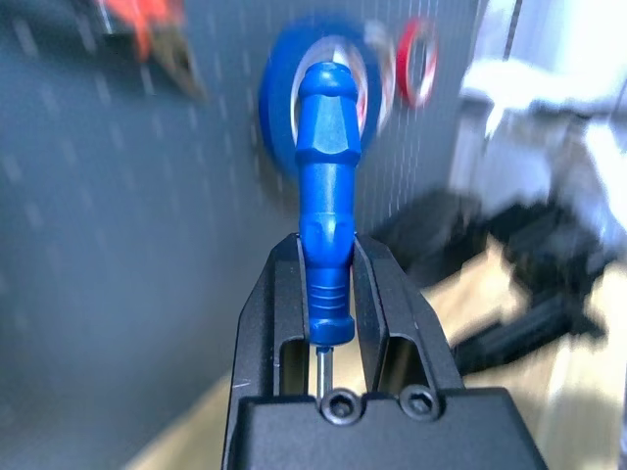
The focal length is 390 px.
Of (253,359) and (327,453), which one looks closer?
(327,453)

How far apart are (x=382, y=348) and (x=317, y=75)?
89 millimetres

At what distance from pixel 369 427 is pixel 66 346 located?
21.7 cm

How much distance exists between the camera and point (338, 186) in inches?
4.97

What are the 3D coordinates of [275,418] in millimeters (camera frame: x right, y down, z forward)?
(-6, 28, 60)

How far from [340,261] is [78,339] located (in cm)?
18.0

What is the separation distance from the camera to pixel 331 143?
0.406 ft

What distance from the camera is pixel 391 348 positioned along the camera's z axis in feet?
0.280

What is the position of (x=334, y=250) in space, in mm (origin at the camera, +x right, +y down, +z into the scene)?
(7, 4, 123)

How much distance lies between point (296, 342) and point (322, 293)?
44mm

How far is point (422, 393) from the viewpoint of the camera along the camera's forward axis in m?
0.064

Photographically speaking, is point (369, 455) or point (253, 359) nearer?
point (369, 455)

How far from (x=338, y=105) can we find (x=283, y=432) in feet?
0.333

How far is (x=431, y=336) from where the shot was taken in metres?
0.083

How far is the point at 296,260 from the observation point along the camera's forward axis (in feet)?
0.353

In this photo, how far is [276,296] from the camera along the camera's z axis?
0.305 ft

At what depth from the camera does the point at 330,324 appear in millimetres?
124

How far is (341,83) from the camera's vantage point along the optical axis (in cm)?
12.7

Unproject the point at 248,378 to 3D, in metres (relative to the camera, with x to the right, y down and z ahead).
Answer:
(-0.012, 0.027, 0.074)

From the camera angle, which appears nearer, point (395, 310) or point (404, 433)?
point (404, 433)
